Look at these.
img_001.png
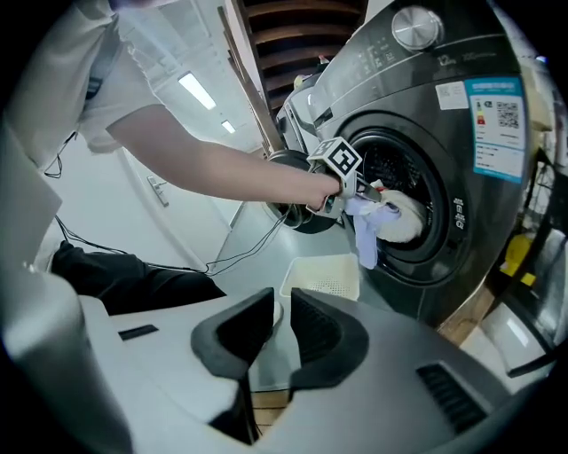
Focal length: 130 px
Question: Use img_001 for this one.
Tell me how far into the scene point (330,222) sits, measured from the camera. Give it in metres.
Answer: 0.66

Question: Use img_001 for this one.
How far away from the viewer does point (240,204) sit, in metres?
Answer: 3.12

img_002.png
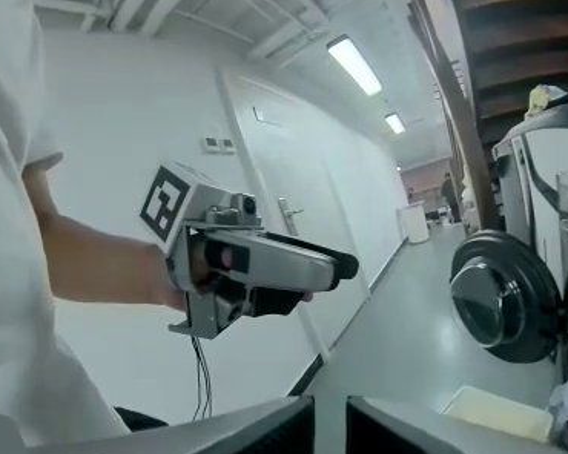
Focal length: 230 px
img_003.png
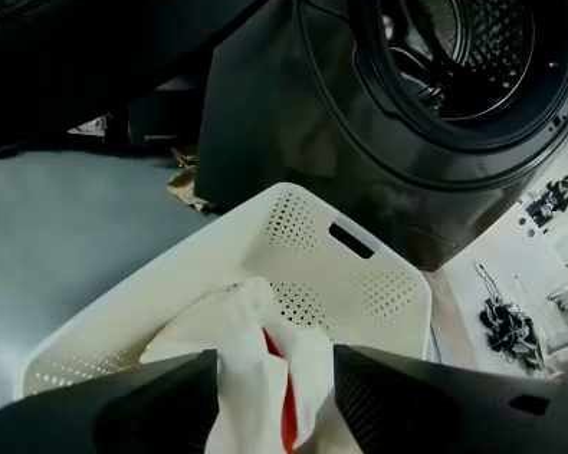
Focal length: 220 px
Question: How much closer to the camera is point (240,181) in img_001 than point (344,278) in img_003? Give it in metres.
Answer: 0.10

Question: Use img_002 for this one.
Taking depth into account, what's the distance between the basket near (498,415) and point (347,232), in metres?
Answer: 1.94

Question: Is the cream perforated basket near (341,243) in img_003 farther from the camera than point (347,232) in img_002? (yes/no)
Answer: no

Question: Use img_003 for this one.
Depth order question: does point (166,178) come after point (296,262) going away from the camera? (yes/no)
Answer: yes

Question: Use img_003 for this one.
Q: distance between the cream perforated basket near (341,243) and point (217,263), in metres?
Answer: 0.17

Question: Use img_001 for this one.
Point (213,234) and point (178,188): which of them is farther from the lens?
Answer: point (213,234)

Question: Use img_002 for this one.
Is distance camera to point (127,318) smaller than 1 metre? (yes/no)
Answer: yes

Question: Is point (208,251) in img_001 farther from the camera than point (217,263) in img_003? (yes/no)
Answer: yes

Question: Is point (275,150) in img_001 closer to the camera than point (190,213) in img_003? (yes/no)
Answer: no

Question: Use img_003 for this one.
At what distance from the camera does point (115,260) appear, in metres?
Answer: 0.29

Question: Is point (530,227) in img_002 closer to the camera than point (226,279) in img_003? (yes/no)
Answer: no

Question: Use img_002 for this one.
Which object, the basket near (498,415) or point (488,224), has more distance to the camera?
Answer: point (488,224)

